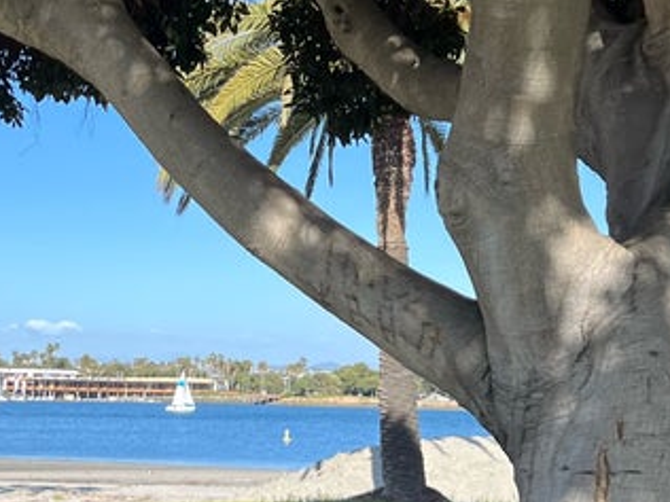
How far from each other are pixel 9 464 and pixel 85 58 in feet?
111

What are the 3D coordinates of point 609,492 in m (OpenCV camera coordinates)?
(0.74, 0.66, 3.80)

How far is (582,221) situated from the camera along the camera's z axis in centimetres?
406

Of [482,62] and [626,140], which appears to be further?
[626,140]

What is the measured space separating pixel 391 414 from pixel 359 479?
1947 millimetres

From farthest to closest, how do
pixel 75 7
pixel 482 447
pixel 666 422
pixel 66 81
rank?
pixel 482 447 → pixel 66 81 → pixel 75 7 → pixel 666 422

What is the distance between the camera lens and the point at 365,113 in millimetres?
7370

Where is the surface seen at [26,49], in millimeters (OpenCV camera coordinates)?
(-1706, -1120, 7398)

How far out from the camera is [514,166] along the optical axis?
3.97 meters

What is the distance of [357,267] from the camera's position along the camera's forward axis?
14.1 ft

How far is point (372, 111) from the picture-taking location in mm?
7390

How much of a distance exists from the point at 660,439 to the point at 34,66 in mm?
4513

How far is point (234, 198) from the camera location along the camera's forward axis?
4.40 m

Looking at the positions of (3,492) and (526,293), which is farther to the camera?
(3,492)

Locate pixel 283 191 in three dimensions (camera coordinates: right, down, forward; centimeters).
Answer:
(-17, -19, 445)

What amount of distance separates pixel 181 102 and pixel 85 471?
100ft

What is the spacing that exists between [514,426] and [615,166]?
1.19 metres

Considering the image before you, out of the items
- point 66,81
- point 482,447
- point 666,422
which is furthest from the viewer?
point 482,447

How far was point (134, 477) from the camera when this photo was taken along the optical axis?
101ft

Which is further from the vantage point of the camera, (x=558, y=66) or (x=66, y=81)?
(x=66, y=81)

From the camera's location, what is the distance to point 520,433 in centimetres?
406

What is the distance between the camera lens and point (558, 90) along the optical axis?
3.92 metres

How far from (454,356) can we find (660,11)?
5.11ft
